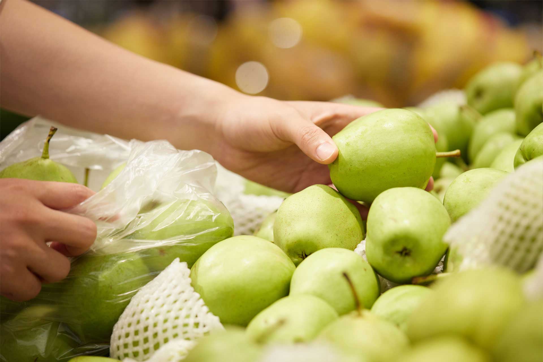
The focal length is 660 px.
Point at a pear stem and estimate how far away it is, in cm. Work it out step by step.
Position in the image: (353, 293)
Opposite edges: (344, 271), (361, 315)
Size in pixels = sqrt((361 - 344)^2 + (315 - 271)^2) = 47 px
True size ≈ 3.1 cm
Depth = focal length * true size / size in pixels = 660 * 3.1 / 47 = 43.5 cm
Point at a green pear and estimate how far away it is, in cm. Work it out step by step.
Position in the image: (468, 306)
Opposite edges: (407, 326), (522, 289)
Size in pixels = sqrt((522 - 407)^2 + (326 - 289)^2) = 121 px
True size ≈ 7.3 cm
Depth = focal length * true size / size in pixels = 660 * 7.3 / 121 = 39.8 cm
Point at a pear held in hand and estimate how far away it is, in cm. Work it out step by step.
Position in the image: (383, 154)
Opposite edges: (331, 176), (431, 133)
Size in pixels = sqrt((431 - 331)^2 + (176 - 133)^2) = 109 px
True size ≈ 9.2 cm
Depth = focal length * true size / size in pixels = 660 * 9.2 / 109 = 55.7 cm
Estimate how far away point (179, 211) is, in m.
0.570
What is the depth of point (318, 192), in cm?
56.4
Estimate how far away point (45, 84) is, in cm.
73.1
